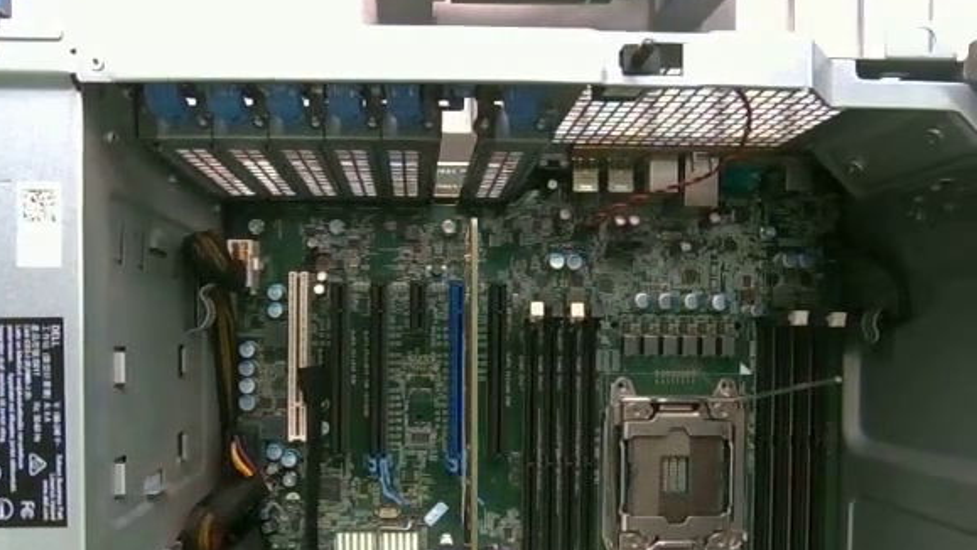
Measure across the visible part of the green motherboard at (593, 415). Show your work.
Real size ≈ 31.6 cm
Endpoints: (243, 418), (836, 413)
Size in pixels = √((836 - 243)² + (418 - 413)²) = 593 px
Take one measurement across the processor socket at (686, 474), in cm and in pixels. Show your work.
Real size ≈ 7.6 cm
Endpoints: (603, 474), (743, 474)
Size in pixels = 743 - 603 = 140 px
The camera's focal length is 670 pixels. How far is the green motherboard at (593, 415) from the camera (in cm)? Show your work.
Depth = focal length × real size / size in pixels = 670 × 31.6 / 593 = 35.7 cm
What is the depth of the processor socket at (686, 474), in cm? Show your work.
Depth = focal length × real size / size in pixels = 670 × 7.6 / 140 = 36.4 cm
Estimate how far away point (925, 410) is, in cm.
30.5
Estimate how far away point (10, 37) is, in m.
0.197
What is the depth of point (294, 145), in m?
0.246
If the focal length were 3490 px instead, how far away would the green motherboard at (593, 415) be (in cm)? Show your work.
Depth = focal length × real size / size in pixels = 3490 × 31.6 / 593 = 186.0 cm
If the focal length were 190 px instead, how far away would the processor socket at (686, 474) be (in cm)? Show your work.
Depth = focal length × real size / size in pixels = 190 × 7.6 / 140 = 10.3 cm
